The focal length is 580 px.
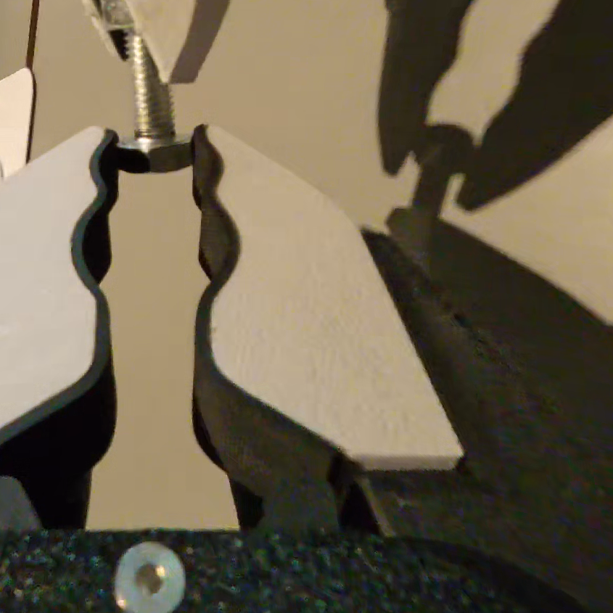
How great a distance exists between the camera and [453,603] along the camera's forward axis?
60mm

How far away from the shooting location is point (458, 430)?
7.8cm

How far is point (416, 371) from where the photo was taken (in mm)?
83

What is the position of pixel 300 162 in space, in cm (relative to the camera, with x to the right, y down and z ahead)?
(-0.3, -5.3, 20.8)

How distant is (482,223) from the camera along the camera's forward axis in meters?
0.17

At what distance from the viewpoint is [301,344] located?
8.2cm

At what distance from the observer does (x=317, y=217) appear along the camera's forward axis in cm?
10.3

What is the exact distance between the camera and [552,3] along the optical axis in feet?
0.49

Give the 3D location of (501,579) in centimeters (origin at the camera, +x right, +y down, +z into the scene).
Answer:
(1.6, 2.3, 6.6)

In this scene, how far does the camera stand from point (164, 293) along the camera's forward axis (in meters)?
0.27

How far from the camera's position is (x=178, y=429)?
0.26 metres

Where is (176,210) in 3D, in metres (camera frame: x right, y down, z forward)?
(-0.061, -0.045, 0.261)
